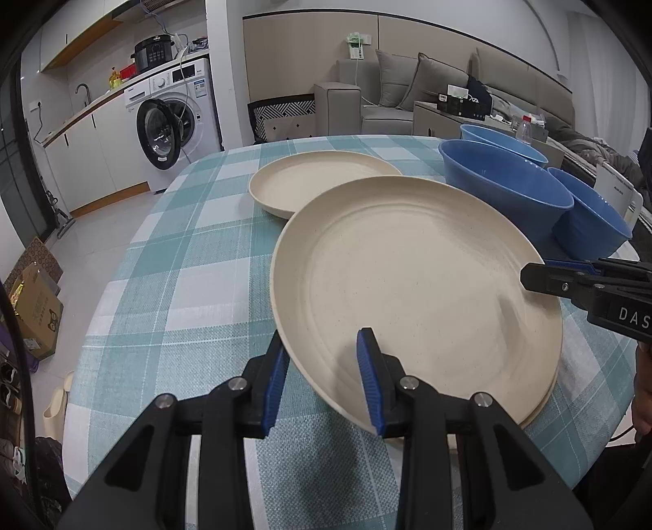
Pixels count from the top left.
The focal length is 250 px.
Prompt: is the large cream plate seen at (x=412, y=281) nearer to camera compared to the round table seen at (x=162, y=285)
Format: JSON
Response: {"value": true}

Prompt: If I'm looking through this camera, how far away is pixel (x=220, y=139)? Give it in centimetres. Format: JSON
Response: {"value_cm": 134.8}

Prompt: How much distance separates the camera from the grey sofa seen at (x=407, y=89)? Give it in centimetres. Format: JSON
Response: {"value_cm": 129.9}

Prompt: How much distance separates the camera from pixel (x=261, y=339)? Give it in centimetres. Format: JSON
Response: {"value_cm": 16.8}

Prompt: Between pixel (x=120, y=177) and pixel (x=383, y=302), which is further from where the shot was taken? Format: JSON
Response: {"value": "pixel (x=120, y=177)"}

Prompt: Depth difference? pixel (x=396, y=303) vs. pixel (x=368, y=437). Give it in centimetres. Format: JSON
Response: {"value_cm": 3.1}

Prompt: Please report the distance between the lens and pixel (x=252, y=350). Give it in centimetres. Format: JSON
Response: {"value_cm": 16.3}

